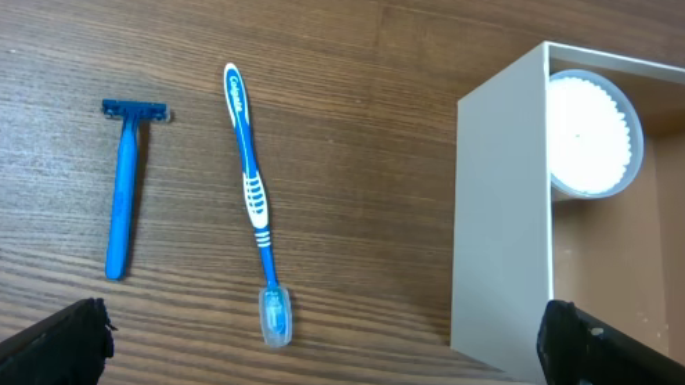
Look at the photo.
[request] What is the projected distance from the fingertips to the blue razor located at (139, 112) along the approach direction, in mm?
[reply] 202 mm
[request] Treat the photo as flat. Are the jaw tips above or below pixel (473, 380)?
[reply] Above
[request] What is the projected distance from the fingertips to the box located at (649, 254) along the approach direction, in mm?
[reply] 219 mm
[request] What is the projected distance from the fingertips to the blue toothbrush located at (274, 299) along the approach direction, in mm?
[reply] 140 mm
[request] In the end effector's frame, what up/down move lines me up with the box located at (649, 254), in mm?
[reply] 150 mm down
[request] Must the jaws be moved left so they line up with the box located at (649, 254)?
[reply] No
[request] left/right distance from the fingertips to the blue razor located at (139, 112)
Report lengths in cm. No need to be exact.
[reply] 12 cm left
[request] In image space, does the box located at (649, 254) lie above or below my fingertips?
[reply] Above
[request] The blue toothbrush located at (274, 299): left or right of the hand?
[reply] Left
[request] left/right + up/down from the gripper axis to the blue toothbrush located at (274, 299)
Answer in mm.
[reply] 31 mm left, 124 mm down
